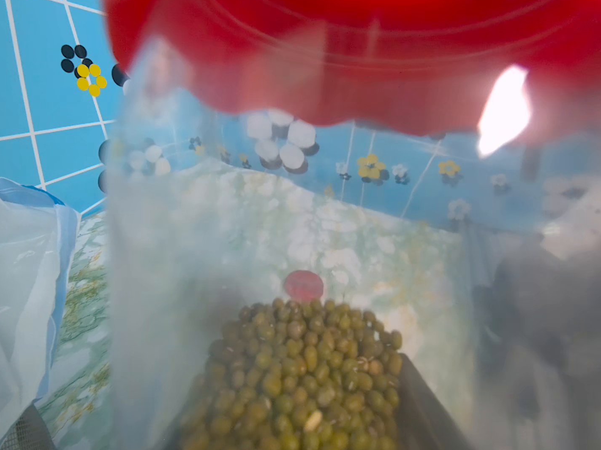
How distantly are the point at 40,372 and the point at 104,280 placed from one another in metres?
0.331

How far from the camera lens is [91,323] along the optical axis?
15.26 inches

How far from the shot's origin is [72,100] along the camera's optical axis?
1.722 ft

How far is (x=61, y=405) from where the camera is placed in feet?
1.009

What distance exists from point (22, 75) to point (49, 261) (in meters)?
0.462

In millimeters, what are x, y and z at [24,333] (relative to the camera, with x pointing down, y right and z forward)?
(57, -155, 162)

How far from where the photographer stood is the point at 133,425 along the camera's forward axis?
0.071 meters

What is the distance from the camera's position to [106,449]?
28.1 cm

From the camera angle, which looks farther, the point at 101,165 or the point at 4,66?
the point at 101,165

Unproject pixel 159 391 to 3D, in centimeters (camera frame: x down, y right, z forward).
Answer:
(4.4, -4.0, 8.1)

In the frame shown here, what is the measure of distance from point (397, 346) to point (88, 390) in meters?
0.393

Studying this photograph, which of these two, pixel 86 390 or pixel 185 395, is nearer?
pixel 185 395

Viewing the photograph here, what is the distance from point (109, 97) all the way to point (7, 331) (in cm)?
57.5

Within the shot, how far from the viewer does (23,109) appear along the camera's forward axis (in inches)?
18.26

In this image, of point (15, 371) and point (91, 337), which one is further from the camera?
point (91, 337)

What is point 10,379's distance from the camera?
0.493 ft

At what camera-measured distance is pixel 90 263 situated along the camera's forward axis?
0.469 m
